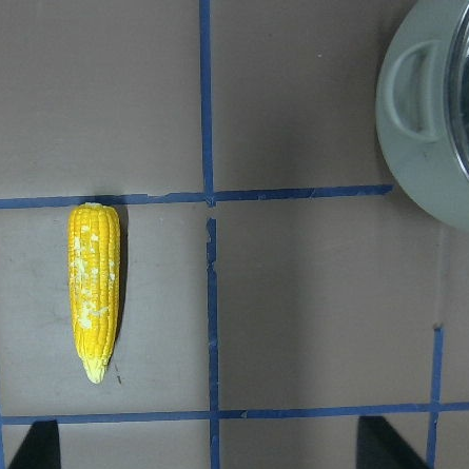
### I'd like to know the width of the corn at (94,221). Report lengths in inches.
1.8 inches

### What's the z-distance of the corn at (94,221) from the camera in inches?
17.8 inches

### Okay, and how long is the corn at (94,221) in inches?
7.2 inches

